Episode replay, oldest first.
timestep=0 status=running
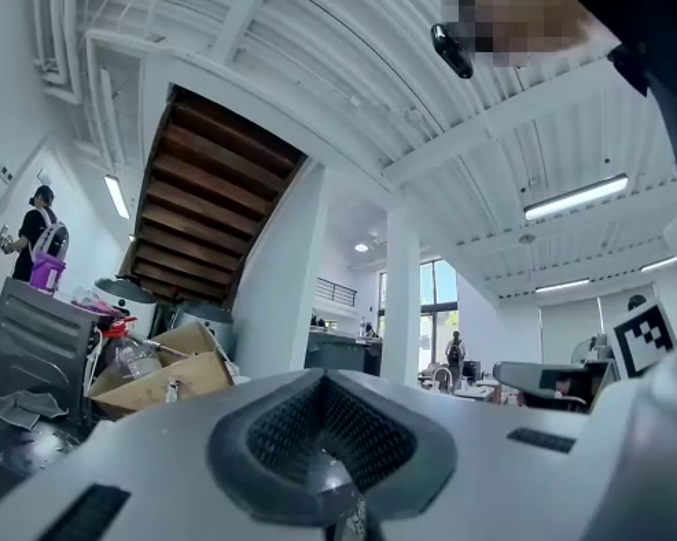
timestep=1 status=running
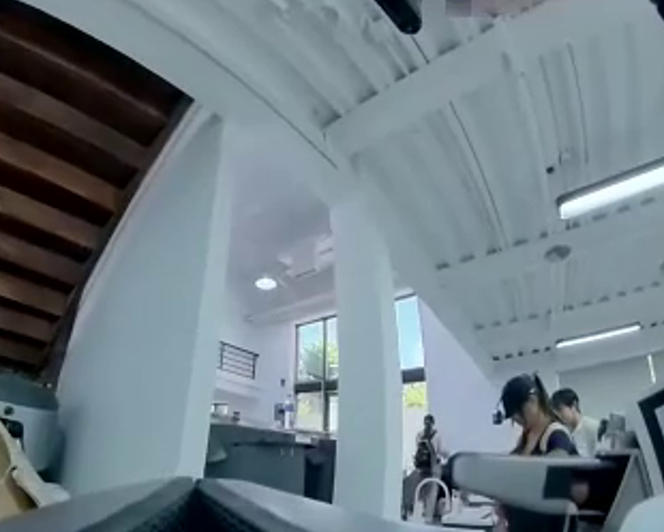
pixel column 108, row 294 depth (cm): 158
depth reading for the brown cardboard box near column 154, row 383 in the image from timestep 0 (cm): 52
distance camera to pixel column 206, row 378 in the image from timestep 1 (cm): 87
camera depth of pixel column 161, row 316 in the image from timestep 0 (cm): 190
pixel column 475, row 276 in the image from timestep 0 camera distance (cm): 375
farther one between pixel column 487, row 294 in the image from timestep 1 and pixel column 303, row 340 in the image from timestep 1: pixel column 303, row 340 in the image from timestep 1
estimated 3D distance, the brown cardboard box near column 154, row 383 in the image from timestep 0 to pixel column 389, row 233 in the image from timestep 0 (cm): 209
